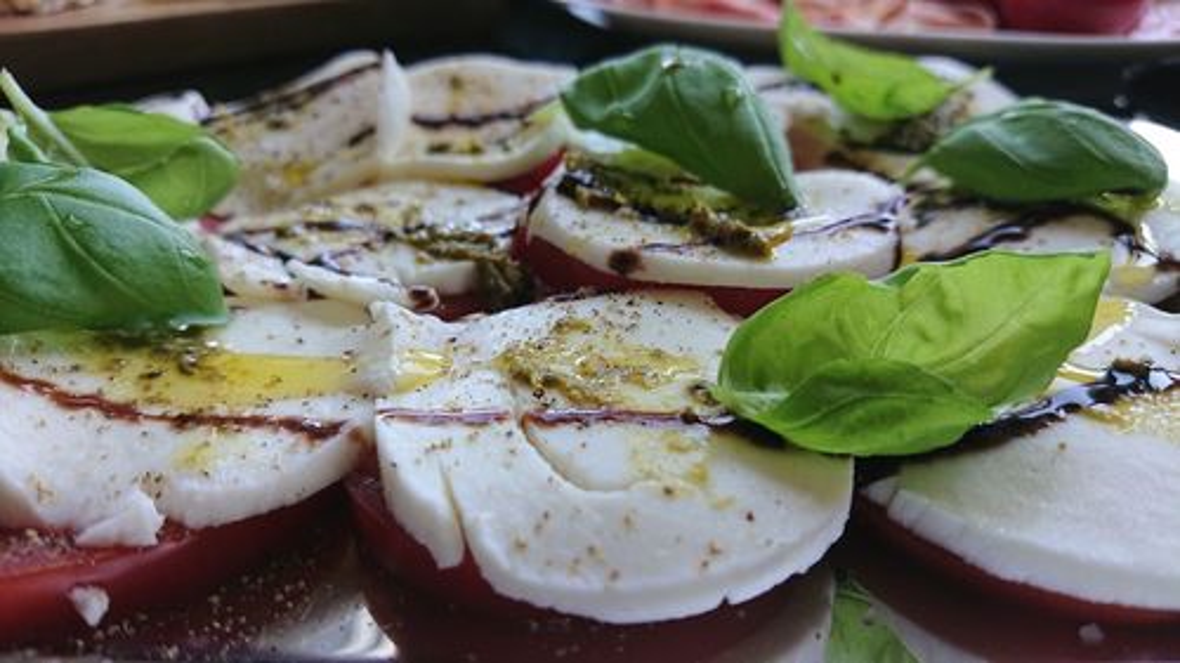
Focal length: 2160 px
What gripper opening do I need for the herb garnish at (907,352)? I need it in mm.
25mm
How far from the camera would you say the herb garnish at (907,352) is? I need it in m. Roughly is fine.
0.31m
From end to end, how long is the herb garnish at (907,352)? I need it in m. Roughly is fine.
0.06m
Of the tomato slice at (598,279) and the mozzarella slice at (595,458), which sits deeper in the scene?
the tomato slice
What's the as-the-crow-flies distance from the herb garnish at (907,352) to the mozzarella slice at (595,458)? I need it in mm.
48mm
